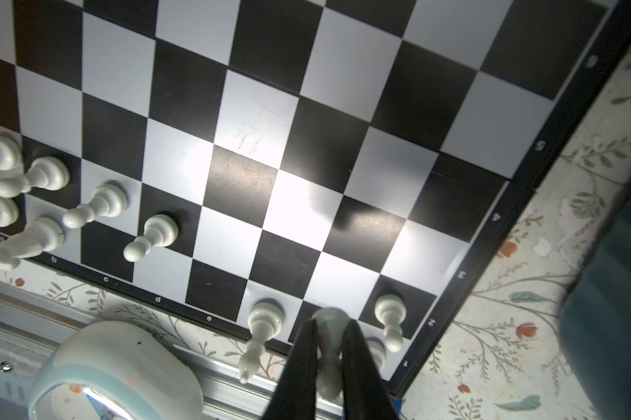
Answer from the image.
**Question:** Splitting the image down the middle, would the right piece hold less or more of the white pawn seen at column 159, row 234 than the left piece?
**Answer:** Less.

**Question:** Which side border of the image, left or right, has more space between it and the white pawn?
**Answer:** Right.

